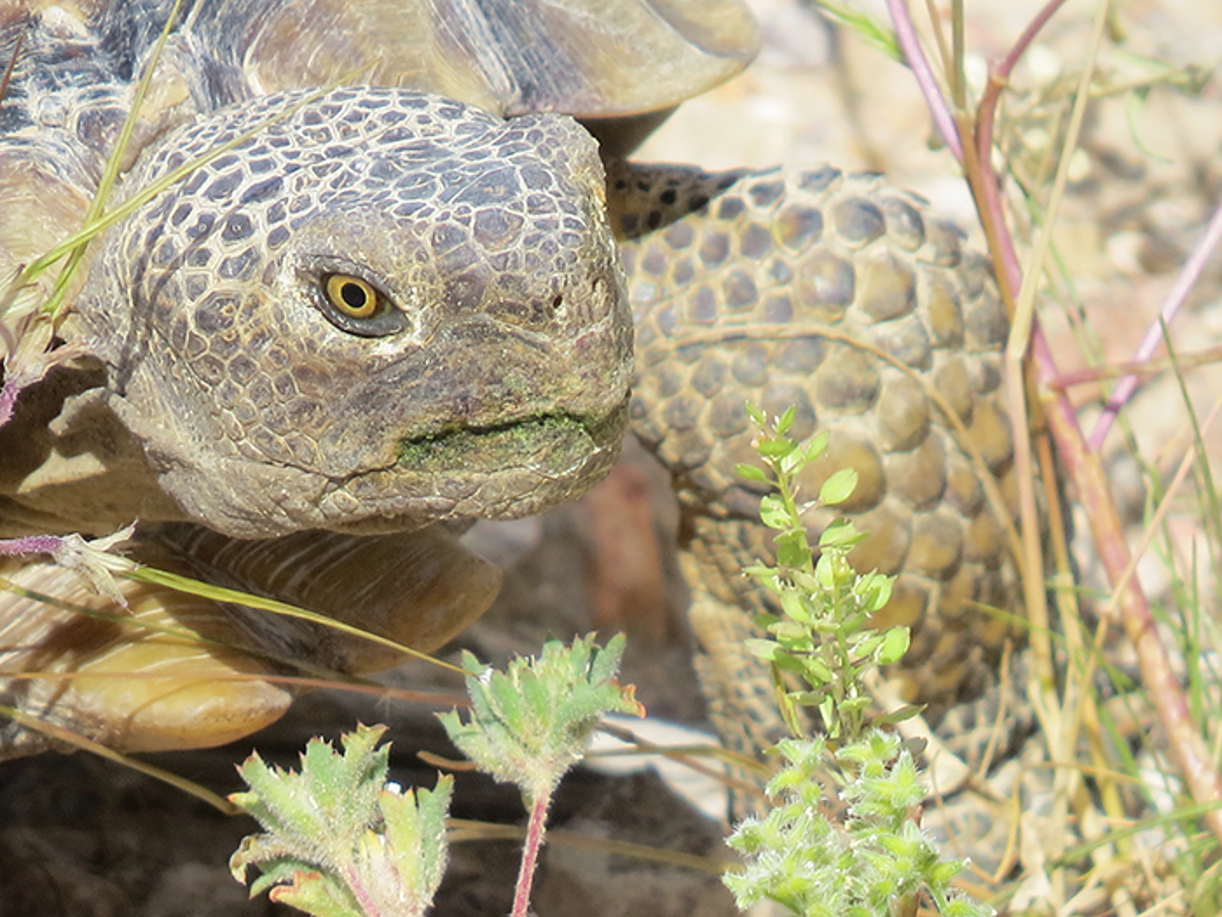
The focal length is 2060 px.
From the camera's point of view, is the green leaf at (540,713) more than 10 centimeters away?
Yep
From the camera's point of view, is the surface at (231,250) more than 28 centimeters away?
Nope
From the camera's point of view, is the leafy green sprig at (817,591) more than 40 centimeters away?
Nope
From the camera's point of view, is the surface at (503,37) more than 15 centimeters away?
Yep
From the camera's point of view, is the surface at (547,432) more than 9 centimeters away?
Yep
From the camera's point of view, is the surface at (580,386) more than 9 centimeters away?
Yep
